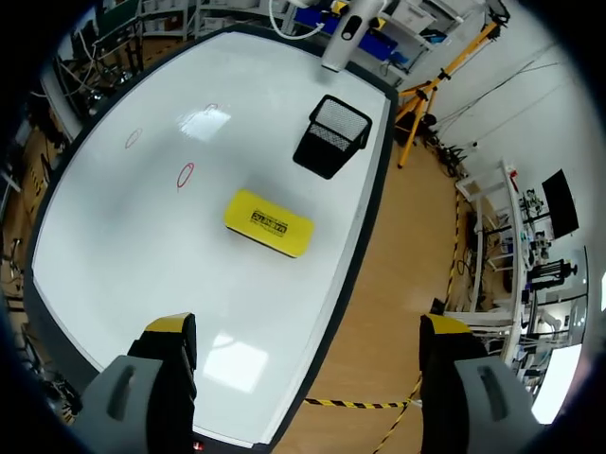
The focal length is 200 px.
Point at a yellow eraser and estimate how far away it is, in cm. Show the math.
Location: (251, 217)
Edge pixels: (229, 205), (308, 242)
Size in pixels = sqrt((308 - 229)^2 + (242 - 205)^2) = 87 px
Actual size: about 10.9 cm
Depth = focal length * actual size / size in pixels = 200 * 10.9 / 87 = 25.1 cm
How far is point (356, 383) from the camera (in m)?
0.998
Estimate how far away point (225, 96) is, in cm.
29.6
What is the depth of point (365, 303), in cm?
115.1
